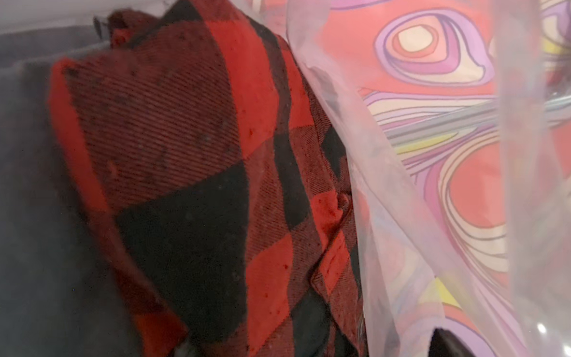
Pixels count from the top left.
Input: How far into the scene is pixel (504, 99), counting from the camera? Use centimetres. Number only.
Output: 63
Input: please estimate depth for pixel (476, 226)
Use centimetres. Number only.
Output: 62
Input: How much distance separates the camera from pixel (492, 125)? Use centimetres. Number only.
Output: 65
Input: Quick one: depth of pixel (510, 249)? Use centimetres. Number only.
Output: 58
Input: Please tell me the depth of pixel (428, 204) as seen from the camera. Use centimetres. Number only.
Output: 68
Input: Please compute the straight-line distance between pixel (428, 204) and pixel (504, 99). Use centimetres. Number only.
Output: 26
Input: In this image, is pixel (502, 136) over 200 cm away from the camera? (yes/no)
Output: No
